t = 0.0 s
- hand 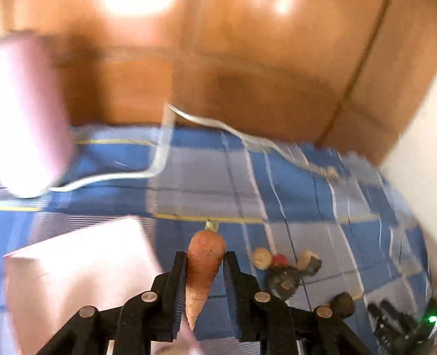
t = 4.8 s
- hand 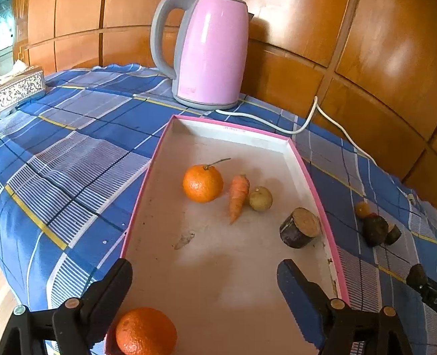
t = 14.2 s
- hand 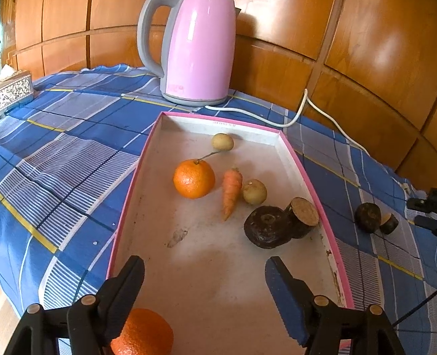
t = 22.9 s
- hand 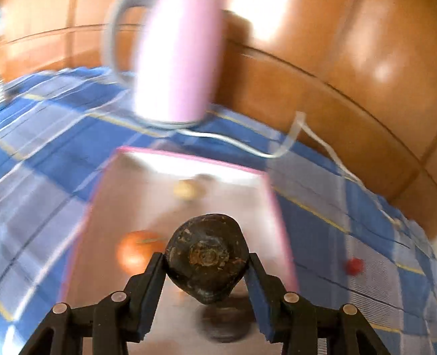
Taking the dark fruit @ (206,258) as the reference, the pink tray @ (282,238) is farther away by 10 cm.
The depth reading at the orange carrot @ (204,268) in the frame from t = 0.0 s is 10 cm.
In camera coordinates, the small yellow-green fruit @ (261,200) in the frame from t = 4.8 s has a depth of 21 cm.
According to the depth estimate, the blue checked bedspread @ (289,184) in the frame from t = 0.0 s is 37 cm from the camera.
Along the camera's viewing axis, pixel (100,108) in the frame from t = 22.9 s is 34 cm out.
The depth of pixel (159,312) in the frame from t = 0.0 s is 6 cm.
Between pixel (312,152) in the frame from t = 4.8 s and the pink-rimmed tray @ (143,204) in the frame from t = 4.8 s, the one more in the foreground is the pink-rimmed tray @ (143,204) in the frame from t = 4.8 s.
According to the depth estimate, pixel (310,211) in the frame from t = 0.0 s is 35 cm from the camera.
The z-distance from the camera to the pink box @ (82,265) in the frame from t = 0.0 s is 18 cm.
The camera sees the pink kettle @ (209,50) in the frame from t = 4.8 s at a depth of 32 cm.
